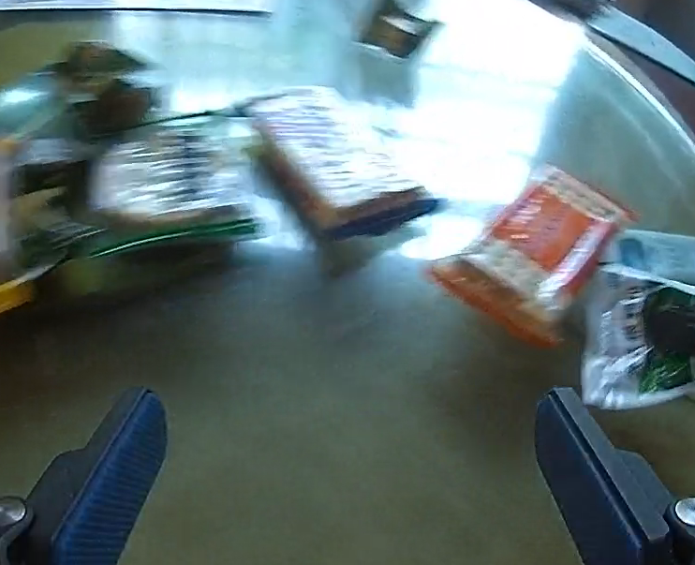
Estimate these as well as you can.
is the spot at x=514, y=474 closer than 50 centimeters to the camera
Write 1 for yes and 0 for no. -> 1
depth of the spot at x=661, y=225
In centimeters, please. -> 35.4
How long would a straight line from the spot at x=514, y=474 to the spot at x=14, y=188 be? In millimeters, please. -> 266
